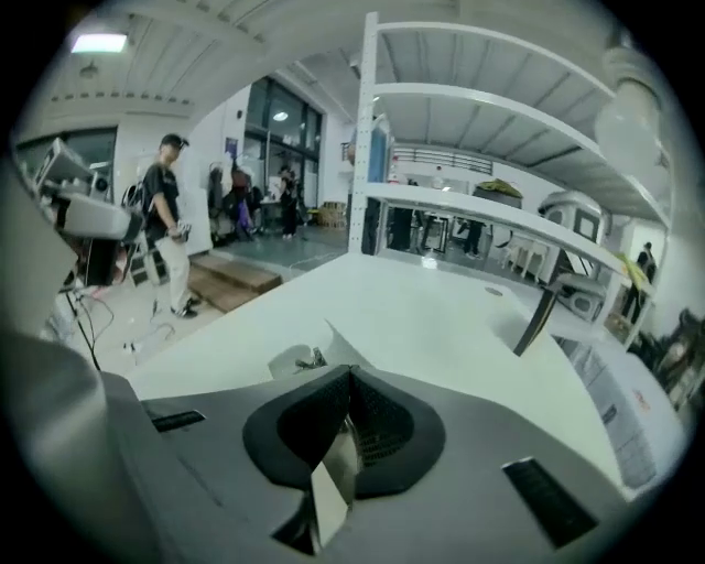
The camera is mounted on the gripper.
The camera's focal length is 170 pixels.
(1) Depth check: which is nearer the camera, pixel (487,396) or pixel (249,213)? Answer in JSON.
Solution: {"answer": "pixel (487,396)"}
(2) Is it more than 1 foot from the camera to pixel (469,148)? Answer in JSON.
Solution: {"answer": true}
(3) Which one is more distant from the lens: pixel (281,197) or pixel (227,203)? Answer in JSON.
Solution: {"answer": "pixel (281,197)"}
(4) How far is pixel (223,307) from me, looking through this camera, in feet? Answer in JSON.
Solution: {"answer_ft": 4.2}
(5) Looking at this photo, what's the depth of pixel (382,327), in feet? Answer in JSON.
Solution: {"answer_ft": 0.8}
